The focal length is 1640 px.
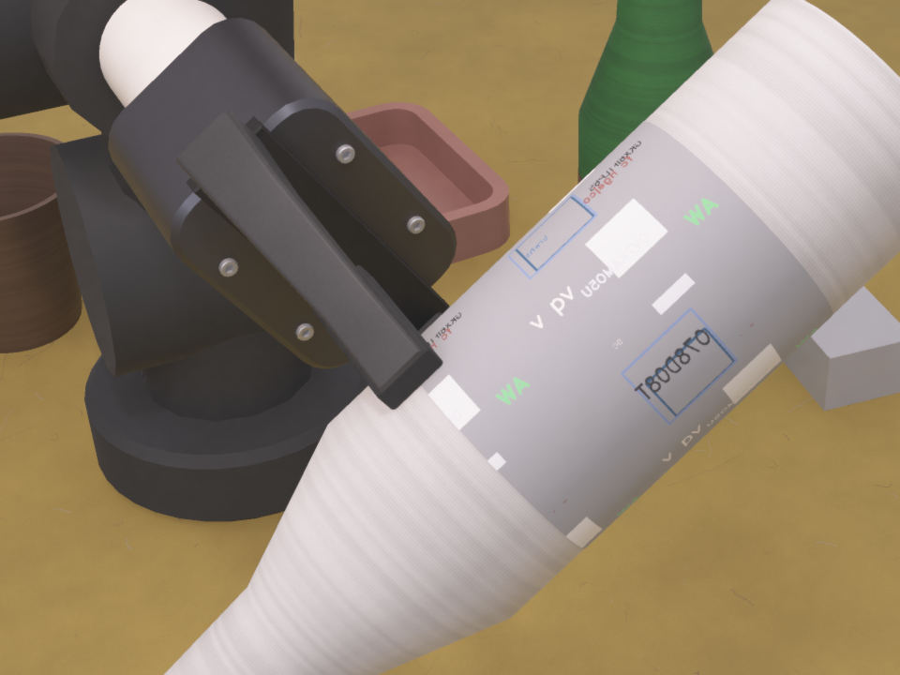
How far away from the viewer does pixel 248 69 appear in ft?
1.403

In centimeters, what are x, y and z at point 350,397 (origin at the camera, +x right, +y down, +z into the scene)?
(-4.1, 2.5, 66.5)

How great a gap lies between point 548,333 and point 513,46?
0.687m

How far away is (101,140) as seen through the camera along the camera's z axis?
615mm

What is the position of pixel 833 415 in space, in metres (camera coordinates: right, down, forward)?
(0.163, 0.033, 0.697)

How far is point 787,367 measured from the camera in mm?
725

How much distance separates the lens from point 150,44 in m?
0.495

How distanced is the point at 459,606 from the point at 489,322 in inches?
2.39

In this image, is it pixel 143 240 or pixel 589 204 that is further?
pixel 143 240

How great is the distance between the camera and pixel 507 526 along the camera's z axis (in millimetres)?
342

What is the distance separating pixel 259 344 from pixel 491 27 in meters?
0.443

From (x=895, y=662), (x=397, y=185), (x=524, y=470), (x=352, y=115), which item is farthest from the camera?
(x=352, y=115)

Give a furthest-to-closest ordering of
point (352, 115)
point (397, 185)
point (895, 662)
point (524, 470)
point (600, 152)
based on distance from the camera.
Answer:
point (352, 115) → point (600, 152) → point (895, 662) → point (397, 185) → point (524, 470)

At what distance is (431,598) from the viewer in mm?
346

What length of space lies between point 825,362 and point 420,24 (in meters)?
0.441

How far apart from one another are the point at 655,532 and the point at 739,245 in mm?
322

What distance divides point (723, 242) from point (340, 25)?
0.736 metres

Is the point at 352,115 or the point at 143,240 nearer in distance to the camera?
the point at 143,240

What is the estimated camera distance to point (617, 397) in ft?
1.112

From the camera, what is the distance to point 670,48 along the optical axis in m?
0.598

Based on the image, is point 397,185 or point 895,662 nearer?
point 397,185

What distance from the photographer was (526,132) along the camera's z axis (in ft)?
2.996

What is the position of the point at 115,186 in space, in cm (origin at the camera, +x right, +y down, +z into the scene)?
(-12.2, -5.5, 59.7)
